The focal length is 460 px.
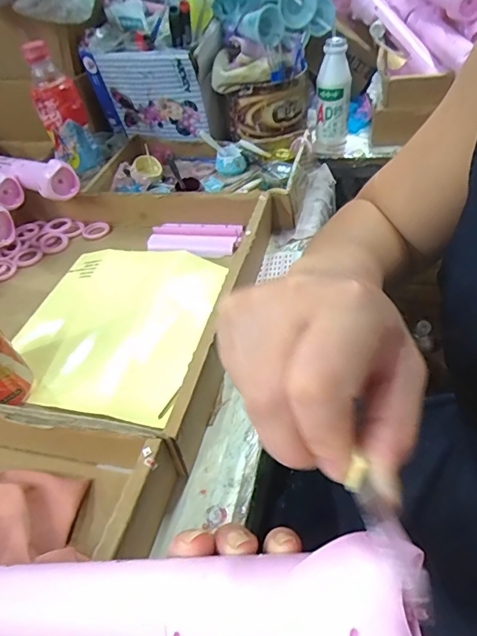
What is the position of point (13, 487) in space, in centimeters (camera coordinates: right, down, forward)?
(-17.0, 12.8, 34.3)

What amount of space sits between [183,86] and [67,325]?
0.400 meters

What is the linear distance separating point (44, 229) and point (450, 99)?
1.744 ft

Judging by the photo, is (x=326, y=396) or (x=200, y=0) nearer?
(x=326, y=396)

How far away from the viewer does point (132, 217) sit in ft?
2.012

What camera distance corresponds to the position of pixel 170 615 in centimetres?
16.4

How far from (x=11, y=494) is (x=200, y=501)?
0.139 m

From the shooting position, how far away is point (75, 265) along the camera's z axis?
1.791 ft

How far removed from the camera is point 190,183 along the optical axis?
63.7 cm

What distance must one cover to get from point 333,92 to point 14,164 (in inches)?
18.41

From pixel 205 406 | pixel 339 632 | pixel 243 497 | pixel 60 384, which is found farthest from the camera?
pixel 60 384

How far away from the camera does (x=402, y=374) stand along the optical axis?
17.2 cm

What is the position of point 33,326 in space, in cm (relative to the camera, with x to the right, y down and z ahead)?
(-21.7, 0.9, 48.2)

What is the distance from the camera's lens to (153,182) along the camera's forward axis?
676 millimetres

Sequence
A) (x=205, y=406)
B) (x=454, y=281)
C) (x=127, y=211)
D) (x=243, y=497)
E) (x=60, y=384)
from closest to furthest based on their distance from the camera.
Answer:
(x=454, y=281)
(x=243, y=497)
(x=205, y=406)
(x=60, y=384)
(x=127, y=211)

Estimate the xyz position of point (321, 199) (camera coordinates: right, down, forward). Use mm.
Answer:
(114, -163, 627)

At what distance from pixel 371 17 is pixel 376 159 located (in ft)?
0.878

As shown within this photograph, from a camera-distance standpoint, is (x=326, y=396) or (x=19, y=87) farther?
(x=19, y=87)

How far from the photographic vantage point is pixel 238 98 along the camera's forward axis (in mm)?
678

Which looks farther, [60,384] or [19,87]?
[19,87]

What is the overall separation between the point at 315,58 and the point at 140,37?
11.25 inches

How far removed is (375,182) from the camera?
0.360m

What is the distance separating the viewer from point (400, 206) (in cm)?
32.8
